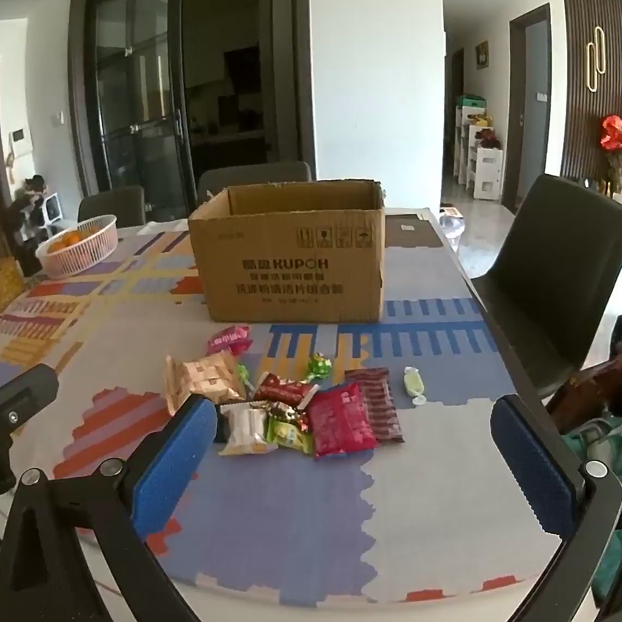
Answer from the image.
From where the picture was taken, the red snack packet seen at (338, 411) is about 29 cm away.
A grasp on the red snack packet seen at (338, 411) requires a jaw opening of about 5 cm.
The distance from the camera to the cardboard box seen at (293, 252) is 37 cm.
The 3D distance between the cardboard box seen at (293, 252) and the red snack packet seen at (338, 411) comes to 18 cm.
